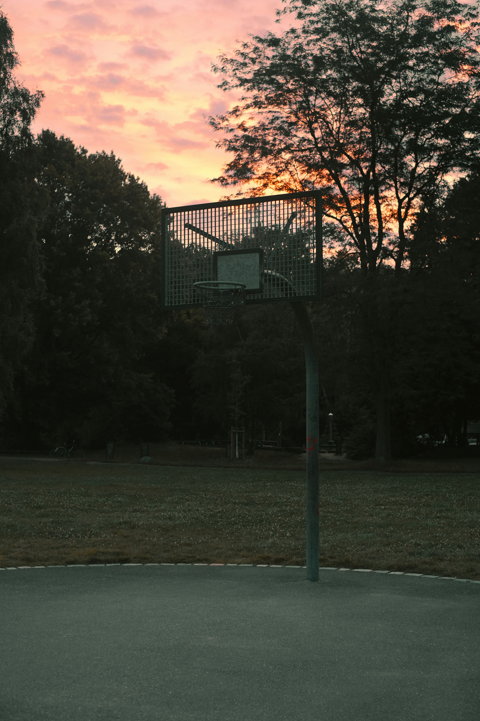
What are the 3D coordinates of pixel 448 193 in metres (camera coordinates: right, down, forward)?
(8.23, -6.58, 30.67)

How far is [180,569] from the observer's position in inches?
354

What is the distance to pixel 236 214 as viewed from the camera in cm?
903

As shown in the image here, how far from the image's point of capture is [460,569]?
29.3ft

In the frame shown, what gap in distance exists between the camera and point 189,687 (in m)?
4.77

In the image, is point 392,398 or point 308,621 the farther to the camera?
point 392,398

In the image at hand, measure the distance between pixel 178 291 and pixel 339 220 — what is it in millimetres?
22927

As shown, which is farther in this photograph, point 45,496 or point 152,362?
point 152,362

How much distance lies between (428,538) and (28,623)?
665cm

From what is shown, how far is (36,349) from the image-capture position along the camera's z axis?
132 feet

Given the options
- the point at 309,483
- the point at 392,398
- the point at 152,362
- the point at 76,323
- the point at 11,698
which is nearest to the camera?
the point at 11,698

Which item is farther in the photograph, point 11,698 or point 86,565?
point 86,565

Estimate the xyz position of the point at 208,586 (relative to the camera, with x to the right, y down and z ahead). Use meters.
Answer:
(-0.32, 2.29, 7.92)

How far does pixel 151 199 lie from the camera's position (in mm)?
46969

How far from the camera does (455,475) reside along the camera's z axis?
2664cm

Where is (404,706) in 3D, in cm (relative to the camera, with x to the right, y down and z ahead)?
(95, 200, 450)

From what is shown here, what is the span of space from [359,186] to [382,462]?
1101 centimetres

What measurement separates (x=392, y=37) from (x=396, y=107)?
8.72 ft

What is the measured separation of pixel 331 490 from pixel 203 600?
1351 centimetres

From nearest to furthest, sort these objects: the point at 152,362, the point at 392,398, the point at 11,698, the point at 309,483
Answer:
the point at 11,698, the point at 309,483, the point at 392,398, the point at 152,362

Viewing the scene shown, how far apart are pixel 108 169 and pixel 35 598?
127 ft

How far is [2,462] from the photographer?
112 feet

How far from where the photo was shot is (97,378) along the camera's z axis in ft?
135
